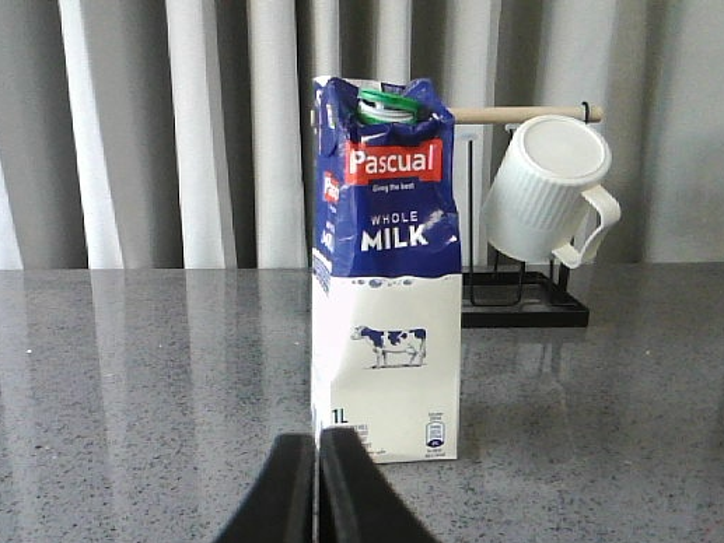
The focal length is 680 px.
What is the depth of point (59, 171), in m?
0.771
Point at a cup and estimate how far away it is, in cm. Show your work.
Position in the image: (544, 192)
Edges: (529, 262), (587, 127)
Span in the image = sqrt((587 - 529)**2 + (262 - 127)**2) = 147 px
Real span ~ 11.5 cm
Depth = focal length * real span / span in the image = 680 * 11.5 / 147 = 53.2 cm
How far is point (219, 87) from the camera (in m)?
0.721
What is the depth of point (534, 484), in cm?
35.9
